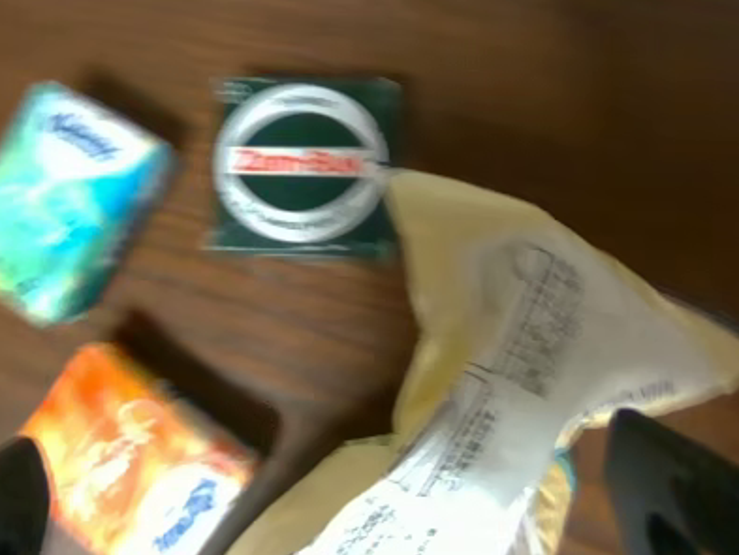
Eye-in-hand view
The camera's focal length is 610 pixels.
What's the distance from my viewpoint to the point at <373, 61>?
23.6 centimetres or so.

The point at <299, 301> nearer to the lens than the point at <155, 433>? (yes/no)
no

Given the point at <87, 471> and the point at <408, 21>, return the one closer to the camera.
the point at <87, 471>

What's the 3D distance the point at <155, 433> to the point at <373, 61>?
15.9 centimetres or so.

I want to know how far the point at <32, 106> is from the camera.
It's 20.4 centimetres away.

